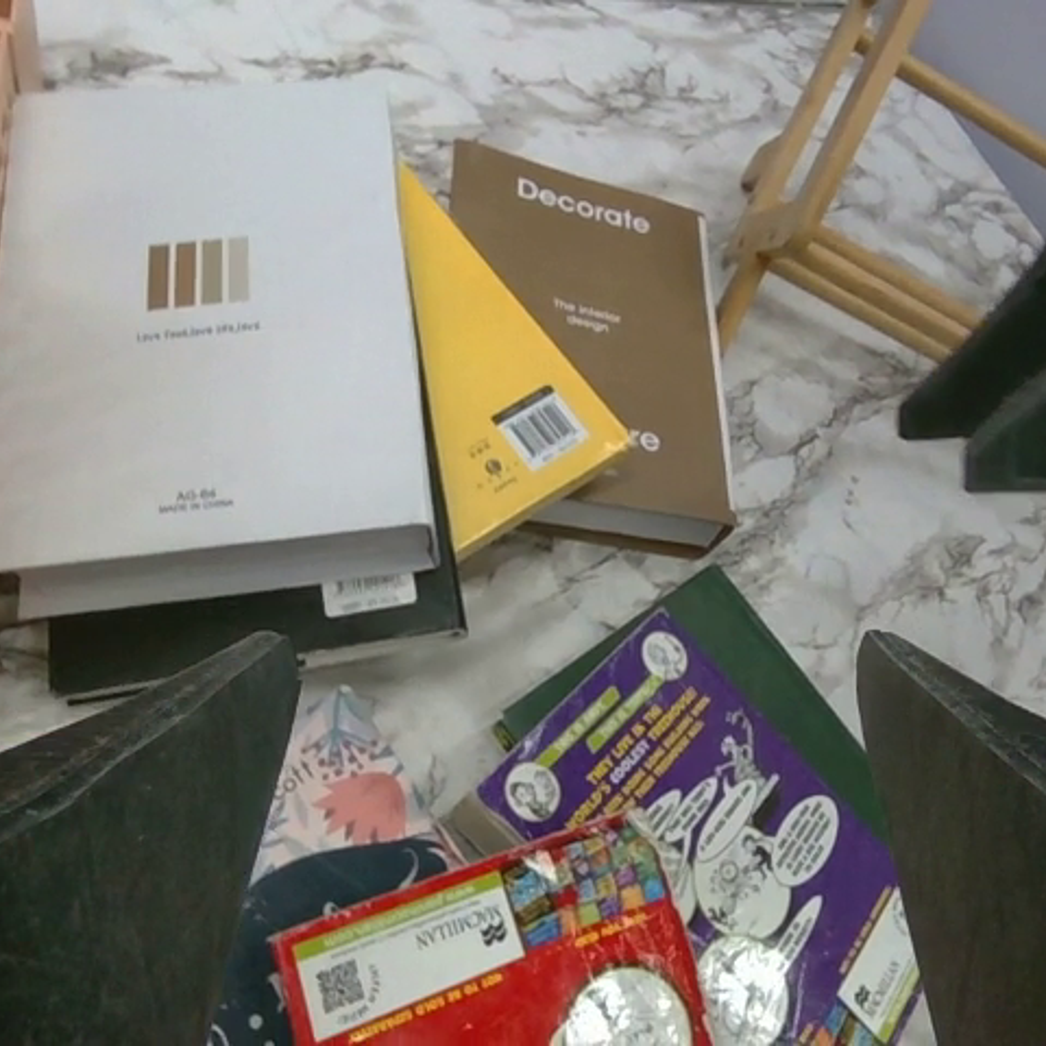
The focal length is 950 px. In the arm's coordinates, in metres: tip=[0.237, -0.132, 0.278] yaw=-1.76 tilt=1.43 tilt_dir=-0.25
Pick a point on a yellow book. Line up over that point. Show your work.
Yellow book: pixel (530, 434)
Going straight down, the gripper lands at: (348, 896)
Error right in the picture ≈ 0.051 m
Error up in the picture ≈ 0.197 m
Picture right, in the arm's axes = (cos(yaw), sin(yaw)) = (cos(-1.76), sin(-1.76)) = (-0.188, -0.982)
Picture up, in the arm's axes = (-sin(yaw), cos(yaw)) = (0.982, -0.188)
Move = error right × picture right + error up × picture up = 0.051 × (-0.188, -0.982) + 0.197 × (0.982, -0.188) = (0.184, -0.087) m
Goal = tip + move = (0.237, -0.132) + (0.184, -0.087) = (0.421, -0.219) m
Length of the move = √(0.184² + (-0.087)²) = 0.204 m
Lined up before the move (within 0.02 m)? 0.204 ≥ 0.02, so no
